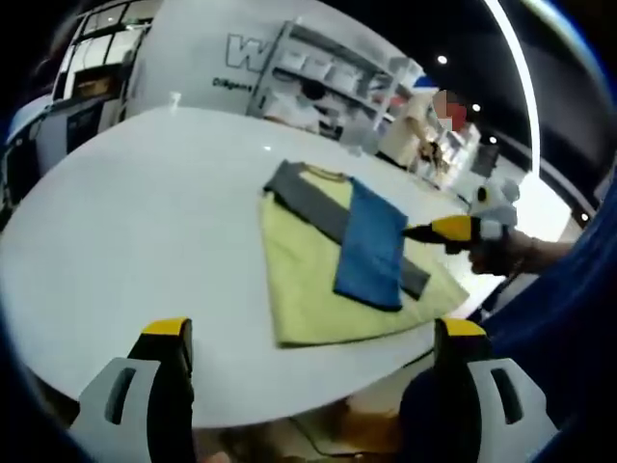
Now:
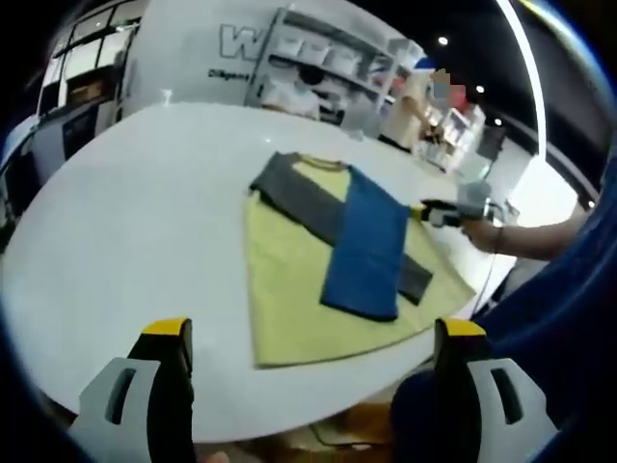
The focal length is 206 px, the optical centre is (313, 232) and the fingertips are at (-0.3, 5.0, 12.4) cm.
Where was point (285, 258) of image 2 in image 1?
[299, 252]
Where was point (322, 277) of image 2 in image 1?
[333, 270]
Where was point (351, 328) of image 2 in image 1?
[360, 315]
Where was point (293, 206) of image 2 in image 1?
[303, 209]
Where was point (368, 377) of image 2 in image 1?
[377, 361]
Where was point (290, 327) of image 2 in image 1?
[307, 311]
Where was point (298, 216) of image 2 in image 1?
[308, 217]
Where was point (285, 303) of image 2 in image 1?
[301, 290]
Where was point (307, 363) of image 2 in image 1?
[322, 344]
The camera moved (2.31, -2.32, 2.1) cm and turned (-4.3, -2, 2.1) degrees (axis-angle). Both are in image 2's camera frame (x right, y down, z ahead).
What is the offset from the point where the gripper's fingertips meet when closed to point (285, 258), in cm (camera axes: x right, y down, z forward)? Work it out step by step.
Same point in image 1: (299, 252)
Lens distortion: small
Corrected for the turn = (299, 252) rotated by (4.3, 2, -2.1) degrees = (307, 237)
Disparity in x = 307 - 285 = 22 px
Pixels from centre = 307 - 313 = -6 px
Depth = (focal length * move right - pixels from centre * move ahead) / disparity = (206 * 2.31 - (-6) * 2.1) / 22 = (475.86 - (-12.6)) / 22 = 488.46 / 22 = 22.2 cm
Right of the camera = (x - centre x) * depth / focal length = (285 - 313) * 22.2 / 206 = -3.0 cm
Down from the camera = (y - centre y) * depth / focal length = (258 - 232) * 22.2 / 206 = 2.8 cm
From the fingertips = (right, down, depth) - fingertips = (-3.0, 2.8, 22.2) - (-0.3, 5.0, 12.4) = (-2.7, -2.2, 9.8) cm
Between the fingers? no
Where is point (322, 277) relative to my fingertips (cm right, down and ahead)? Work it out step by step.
Same point in image 1: (333, 270)
Lens distortion: small
Corrected for the turn = (333, 270) rotated by (4.3, 2, -2.1) degrees = (341, 253)
Disparity in y = 253 - 277 = -24 px
Pixels from centre = 253 - 232 = 21 px
Depth = (focal length * move down - pixels from centre * move ahead) / disparity = (206 * (-2.32) - 21 * 2.1) / (-24) = (-477.92 - 44.1) / (-24) = -522.02 / (-24) = 21.8 cm
Right of the camera = (x - centre x) * depth / focal length = (322 - 313) * 21.8 / 206 = 1.0 cm
Down from the camera = (y - centre y) * depth / focal length = (277 - 232) * 21.8 / 206 = 4.8 cm
From the fingertips = (right, down, depth) - fingertips = (1.0, 4.8, 21.8) - (-0.3, 5.0, 12.4) = (1.3, -0.2, 9.4) cm
Between the fingers? no
